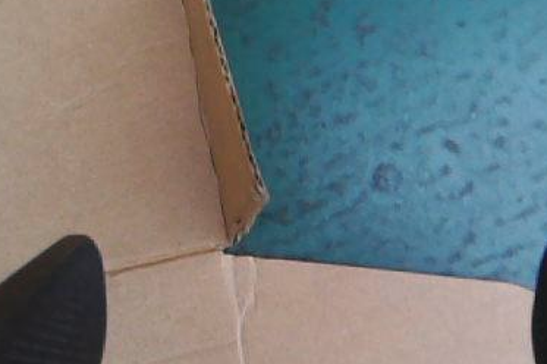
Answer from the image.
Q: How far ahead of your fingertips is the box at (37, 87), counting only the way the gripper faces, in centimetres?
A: The box at (37, 87) is 12.6 cm ahead.
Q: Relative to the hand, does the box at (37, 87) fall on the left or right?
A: Left, that's it.
